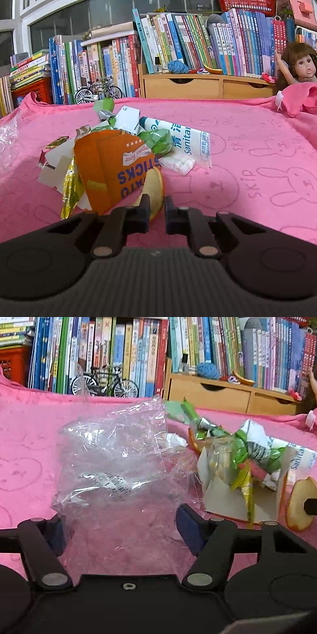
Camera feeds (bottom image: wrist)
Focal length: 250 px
Question: Checking: how far is the spot at <49, 362> from the toy bicycle seen at <104, 385>?
[A] 15.7 cm
[B] 31.1 cm
Answer: A

Question: Is the toy bicycle seen at <104, 385> nearer than 130 cm to the camera or not?
[A] No
[B] Yes
Answer: B

Question: Please tell me the depth of the spot at <14, 561> as seen from the camera.
[A] 16.0 cm
[B] 60.8 cm
[C] 31.2 cm
[D] 118.7 cm
Answer: A

Question: What's the depth of the spot at <285, 381> in this frame?
[A] 38.0 cm
[B] 66.7 cm
Answer: B

Question: Compare the depth of the spot at <228, 440> and the spot at <235, 324>. Which is farther?
[A] the spot at <228, 440>
[B] the spot at <235, 324>
Answer: B

Question: please estimate depth for the spot at <161, 348>
[A] 56.7 cm
[B] 39.5 cm
Answer: A

